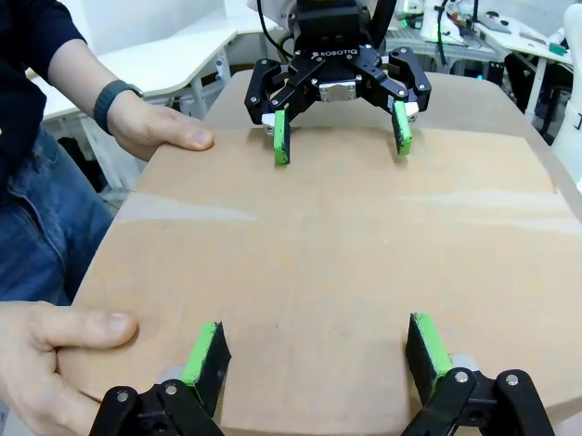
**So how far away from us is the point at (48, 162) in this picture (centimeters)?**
Around 36.8 cm

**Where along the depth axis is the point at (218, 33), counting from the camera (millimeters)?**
Around 1047 mm

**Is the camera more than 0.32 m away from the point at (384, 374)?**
Nope

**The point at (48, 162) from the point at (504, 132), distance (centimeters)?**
Around 68.8 cm

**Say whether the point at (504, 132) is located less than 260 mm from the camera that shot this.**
Nope

